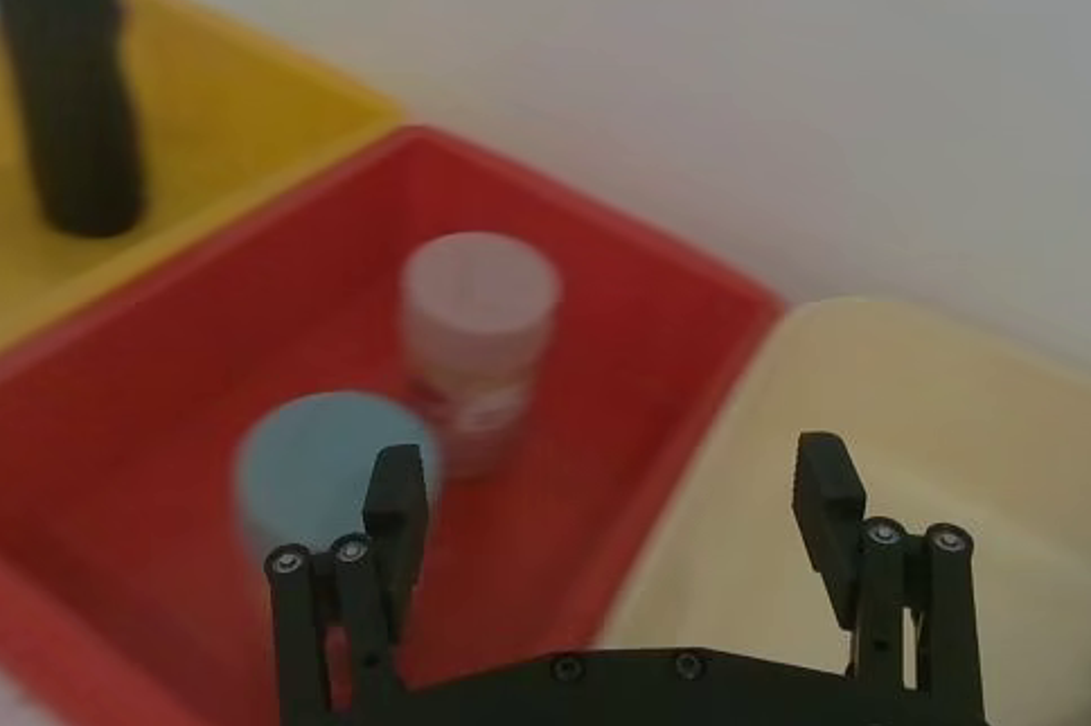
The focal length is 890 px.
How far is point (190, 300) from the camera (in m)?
0.328
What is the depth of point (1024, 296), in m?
0.368
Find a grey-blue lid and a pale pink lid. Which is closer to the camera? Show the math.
Grey-blue lid: pixel (305, 458), depth ≈ 23.6 cm
Pale pink lid: pixel (481, 289), depth ≈ 29.7 cm
Compare the depths: 23.6 < 29.7
Closer to the camera: grey-blue lid
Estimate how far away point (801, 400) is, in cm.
36.2
